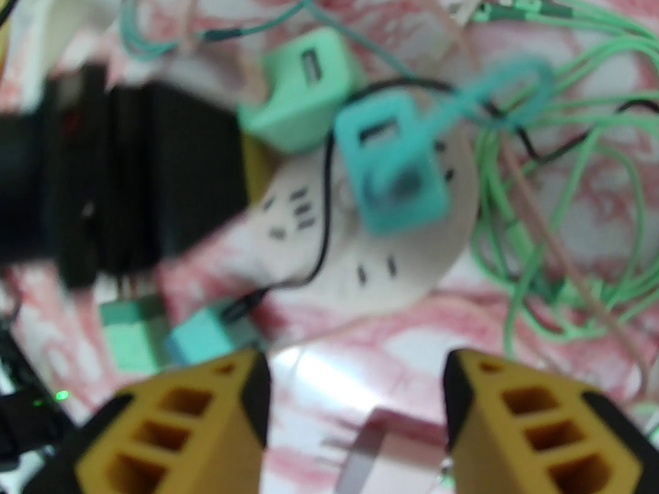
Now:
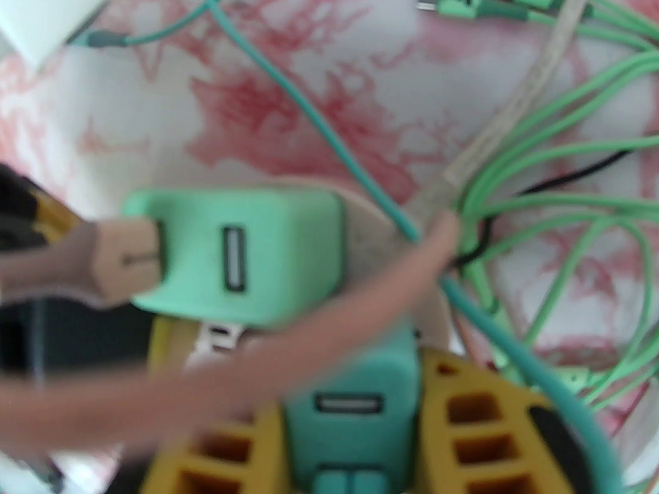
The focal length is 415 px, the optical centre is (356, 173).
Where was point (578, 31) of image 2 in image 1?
[566, 24]
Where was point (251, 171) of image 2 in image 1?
hidden
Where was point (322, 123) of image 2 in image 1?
hidden
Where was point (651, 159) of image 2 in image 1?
[637, 115]
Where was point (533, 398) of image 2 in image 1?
on the gripper
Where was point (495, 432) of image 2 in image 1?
on the gripper
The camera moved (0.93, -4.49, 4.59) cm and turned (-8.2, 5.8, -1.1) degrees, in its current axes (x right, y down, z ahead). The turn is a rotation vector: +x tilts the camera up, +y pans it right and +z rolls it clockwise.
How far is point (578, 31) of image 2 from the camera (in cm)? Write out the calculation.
Match in image 1: (566, 24)
Lens distortion: too large to triangulate
Depth ≈ 12.7 cm
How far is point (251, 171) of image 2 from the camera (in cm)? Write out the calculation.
Match in image 1: hidden, so can't triangulate
Depth ≈ 14.8 cm
